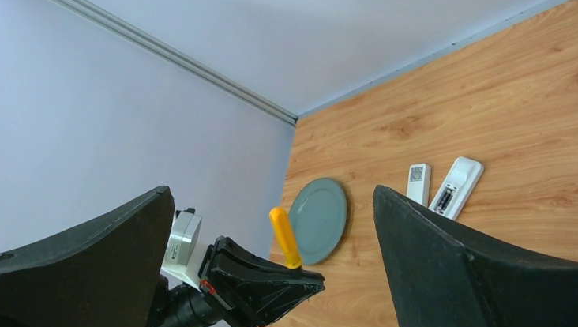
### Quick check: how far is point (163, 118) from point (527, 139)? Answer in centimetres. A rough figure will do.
approximately 82 cm

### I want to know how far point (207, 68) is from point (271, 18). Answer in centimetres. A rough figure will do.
approximately 32 cm

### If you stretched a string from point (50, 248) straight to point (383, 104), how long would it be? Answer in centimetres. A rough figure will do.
approximately 82 cm

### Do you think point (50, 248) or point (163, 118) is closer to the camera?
point (50, 248)

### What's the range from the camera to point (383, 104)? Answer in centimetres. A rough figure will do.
approximately 83 cm

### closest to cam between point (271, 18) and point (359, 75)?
point (271, 18)

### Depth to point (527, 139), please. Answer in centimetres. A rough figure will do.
approximately 54 cm

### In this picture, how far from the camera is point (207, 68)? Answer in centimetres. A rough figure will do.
approximately 100 cm

